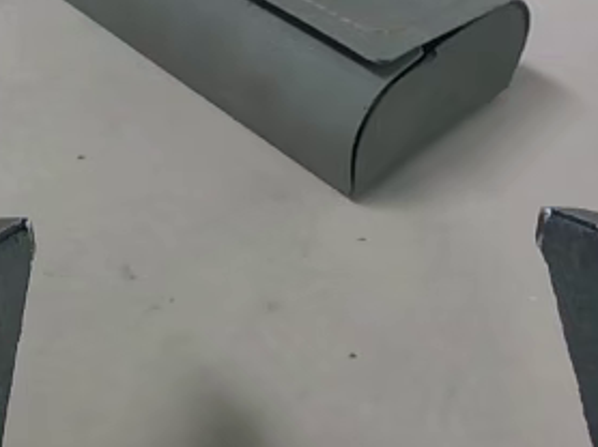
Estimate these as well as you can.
If you stretched a string from point <74, 119> straight to point <104, 415>, how long would it be? Measure in cm. 6.9
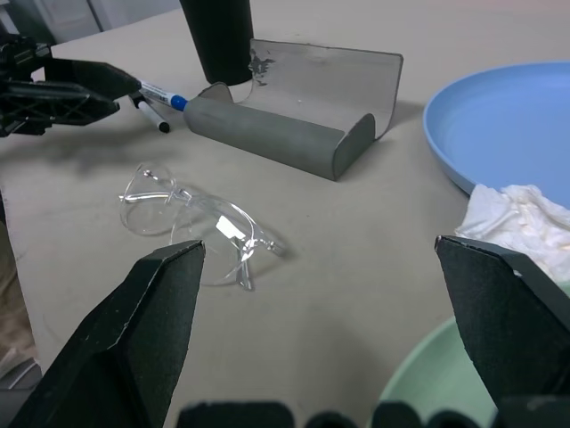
If you stretched a string from the dark-capped marker at <150, 117> straight to the mint green plate at <427, 378>, how long would it be? Measure in cm. 27.8
